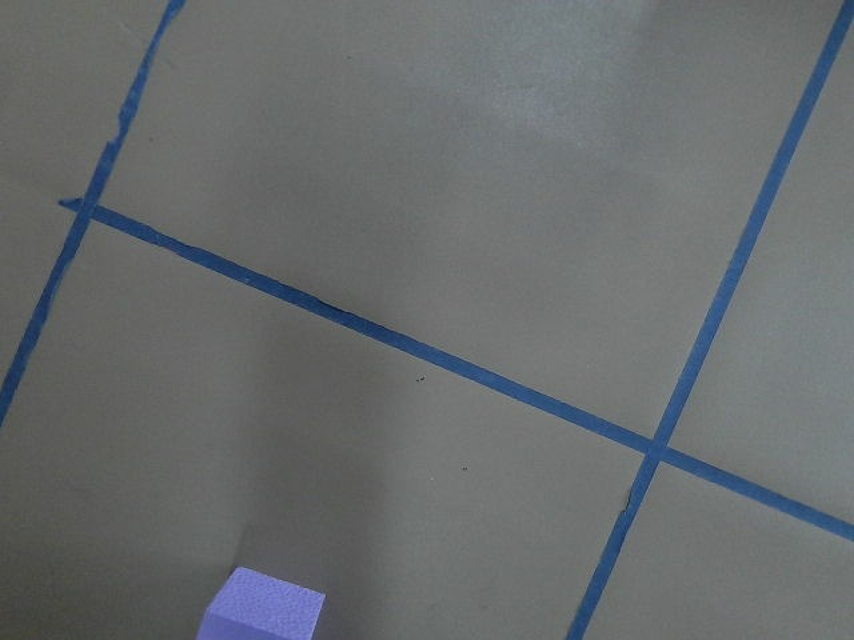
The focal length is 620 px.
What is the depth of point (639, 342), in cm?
40.1
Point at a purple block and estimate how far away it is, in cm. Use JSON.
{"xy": [256, 606], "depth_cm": 36.1}
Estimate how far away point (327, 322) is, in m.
0.399
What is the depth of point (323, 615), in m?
0.401
